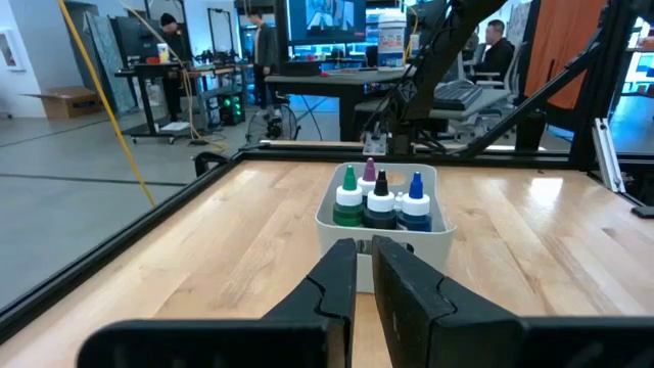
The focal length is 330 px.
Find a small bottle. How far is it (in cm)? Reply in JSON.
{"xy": [414, 219], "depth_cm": 32.8}
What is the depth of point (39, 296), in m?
0.342
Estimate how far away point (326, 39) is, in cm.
141.1
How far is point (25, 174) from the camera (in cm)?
328.2
